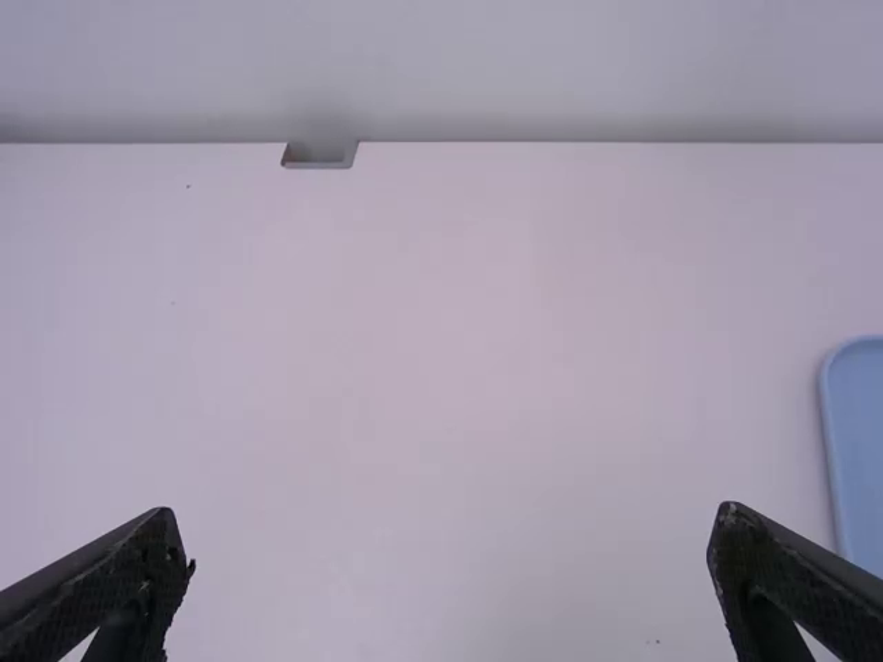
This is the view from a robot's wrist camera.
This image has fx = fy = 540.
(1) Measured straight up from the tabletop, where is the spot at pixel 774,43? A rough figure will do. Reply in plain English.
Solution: The spot at pixel 774,43 is 66 mm above the tabletop.
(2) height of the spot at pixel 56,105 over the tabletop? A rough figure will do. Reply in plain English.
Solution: The spot at pixel 56,105 is 29 mm above the tabletop.
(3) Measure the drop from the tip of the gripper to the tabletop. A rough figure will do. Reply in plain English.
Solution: To bring its tips level with the tabletop, the hand must descend 220 mm.
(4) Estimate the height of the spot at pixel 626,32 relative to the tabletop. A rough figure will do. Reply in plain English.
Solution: Measured up from the tabletop, the spot at pixel 626,32 is at 76 mm.
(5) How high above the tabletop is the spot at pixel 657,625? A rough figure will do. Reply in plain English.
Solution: The spot at pixel 657,625 is 0 mm above the tabletop.
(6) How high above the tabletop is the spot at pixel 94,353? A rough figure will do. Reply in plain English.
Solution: The spot at pixel 94,353 is 0 mm above the tabletop.
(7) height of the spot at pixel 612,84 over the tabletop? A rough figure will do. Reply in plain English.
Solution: The spot at pixel 612,84 is 35 mm above the tabletop.
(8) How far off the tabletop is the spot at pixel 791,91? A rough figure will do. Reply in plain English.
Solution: The spot at pixel 791,91 is 27 mm above the tabletop.
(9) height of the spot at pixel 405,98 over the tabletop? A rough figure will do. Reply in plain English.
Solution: The spot at pixel 405,98 is 26 mm above the tabletop.
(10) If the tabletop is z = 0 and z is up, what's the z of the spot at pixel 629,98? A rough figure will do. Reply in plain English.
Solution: Relative to the tabletop, the height of the spot at pixel 629,98 is 22 mm.
